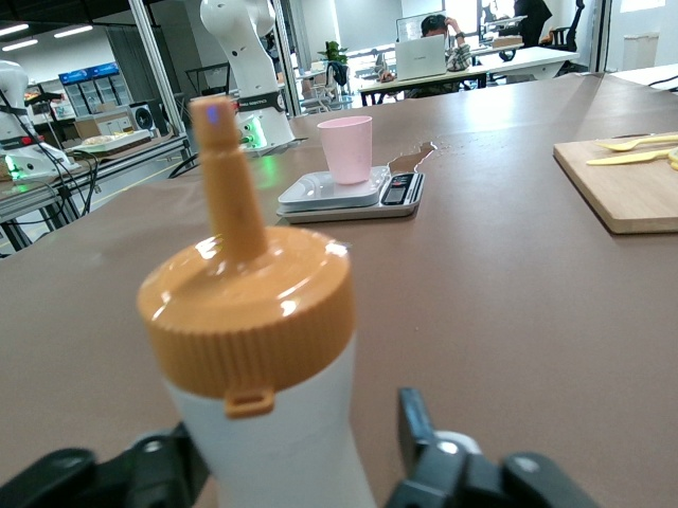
Operator: Where along the depth axis is the spot at (470, 152), counting from the camera? (in inches)
Robot: 30.5 inches
Operator: Let me know the depth of the spot at (331, 227). (in inches)
Robot: 21.9 inches
Operator: Can you see the orange nozzle cap?
Robot: yes
Operator: Find the cup. Give the pixel, then the depth in inches.
Robot: (348, 147), 21.8 inches
